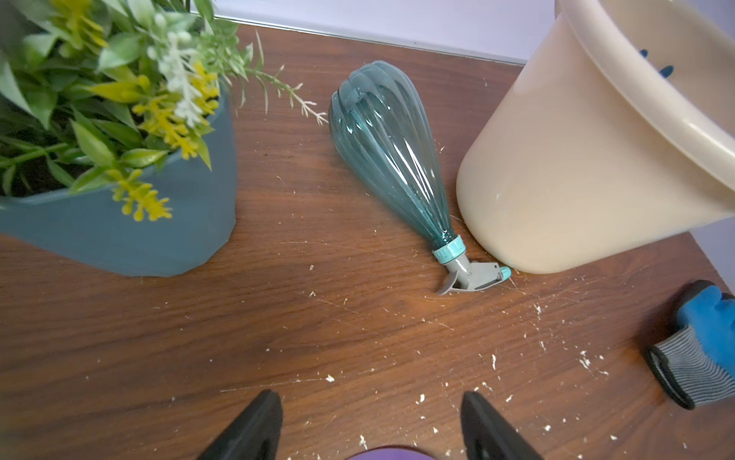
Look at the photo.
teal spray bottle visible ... Yes.
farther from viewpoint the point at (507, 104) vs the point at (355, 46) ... point at (355, 46)
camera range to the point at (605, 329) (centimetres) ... 30.4
